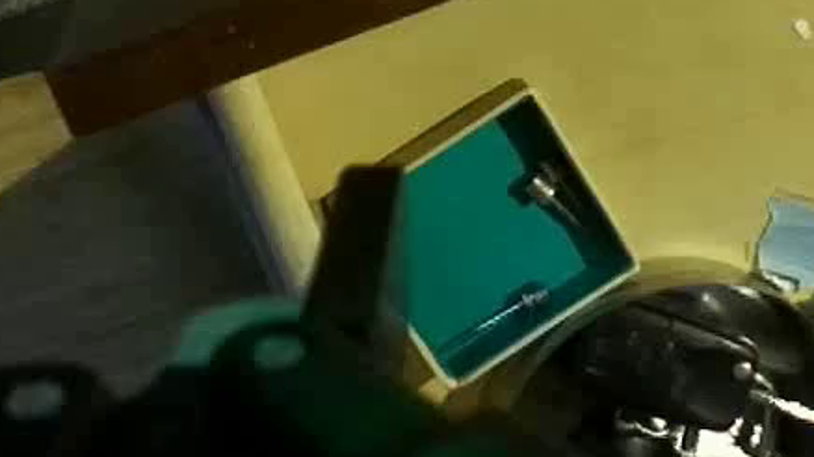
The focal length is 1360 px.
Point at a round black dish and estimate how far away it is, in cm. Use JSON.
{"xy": [787, 324], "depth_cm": 45.0}
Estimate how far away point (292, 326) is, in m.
0.121
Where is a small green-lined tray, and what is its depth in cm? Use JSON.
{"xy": [471, 240], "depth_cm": 41.3}
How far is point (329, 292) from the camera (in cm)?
12.9
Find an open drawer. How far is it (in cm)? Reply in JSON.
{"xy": [656, 26], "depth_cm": 42.3}
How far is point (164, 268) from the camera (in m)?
1.473
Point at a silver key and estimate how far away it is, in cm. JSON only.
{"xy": [805, 413], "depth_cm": 44.8}
